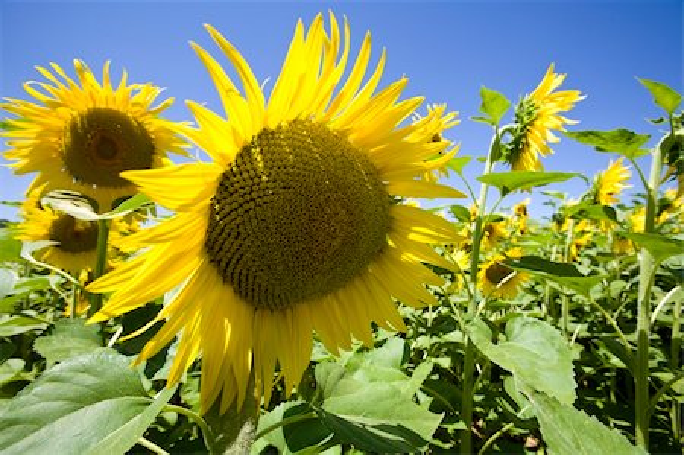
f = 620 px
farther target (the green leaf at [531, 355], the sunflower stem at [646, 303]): The sunflower stem
